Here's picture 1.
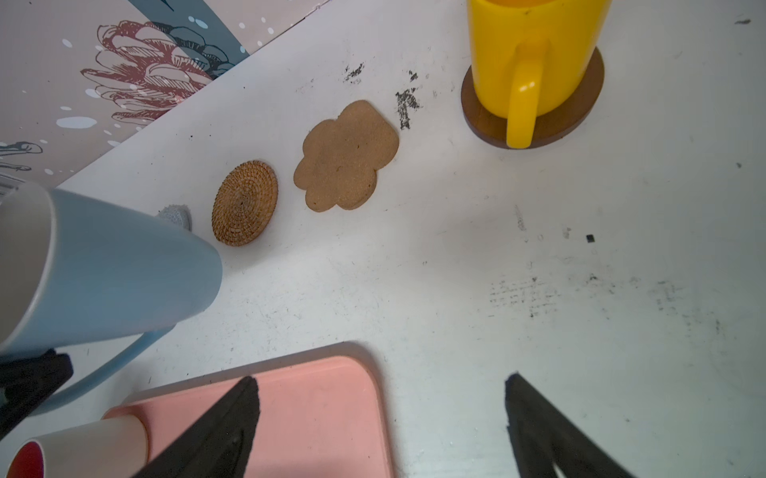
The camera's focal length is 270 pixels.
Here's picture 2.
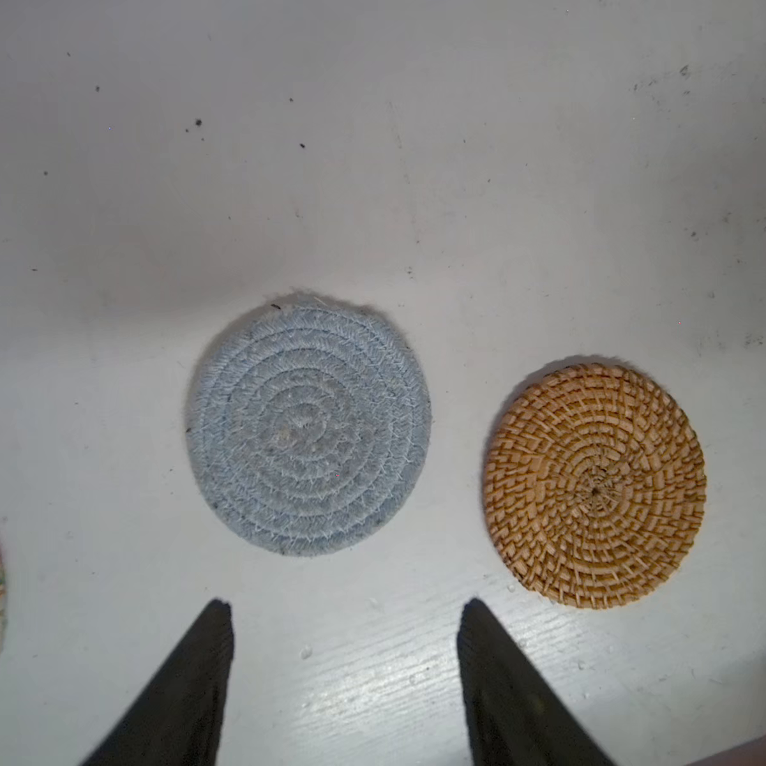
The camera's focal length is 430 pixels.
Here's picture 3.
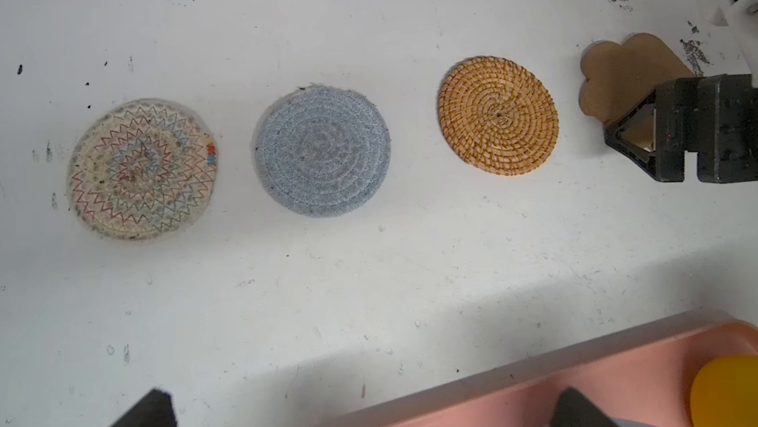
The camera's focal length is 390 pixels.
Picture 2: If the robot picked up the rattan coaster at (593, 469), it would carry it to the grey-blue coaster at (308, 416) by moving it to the left in the frame.
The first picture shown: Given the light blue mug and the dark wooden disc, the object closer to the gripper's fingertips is the light blue mug.
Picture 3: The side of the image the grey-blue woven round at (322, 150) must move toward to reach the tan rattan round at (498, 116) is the right.
